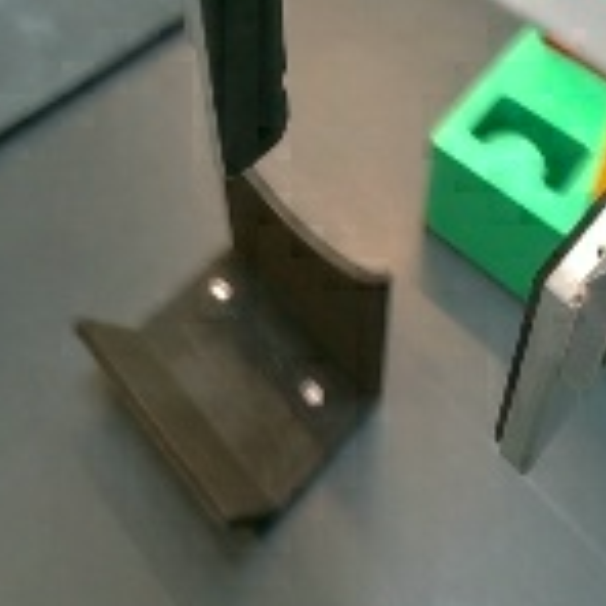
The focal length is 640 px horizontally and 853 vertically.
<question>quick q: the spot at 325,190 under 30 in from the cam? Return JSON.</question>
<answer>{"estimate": true}</answer>
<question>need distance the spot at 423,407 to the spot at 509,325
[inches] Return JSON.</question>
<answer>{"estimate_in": 2.7}</answer>
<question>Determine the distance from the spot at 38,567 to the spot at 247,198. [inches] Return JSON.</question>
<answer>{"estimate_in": 6.9}</answer>
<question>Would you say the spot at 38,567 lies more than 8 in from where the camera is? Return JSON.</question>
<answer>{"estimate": true}</answer>
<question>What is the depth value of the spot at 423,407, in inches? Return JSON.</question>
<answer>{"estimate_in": 13.4}</answer>
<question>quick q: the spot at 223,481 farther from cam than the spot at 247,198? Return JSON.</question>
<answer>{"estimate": false}</answer>
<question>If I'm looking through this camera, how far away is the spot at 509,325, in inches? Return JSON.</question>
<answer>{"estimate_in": 14.3}</answer>
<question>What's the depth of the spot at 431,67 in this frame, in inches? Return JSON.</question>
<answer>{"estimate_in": 19.1}</answer>
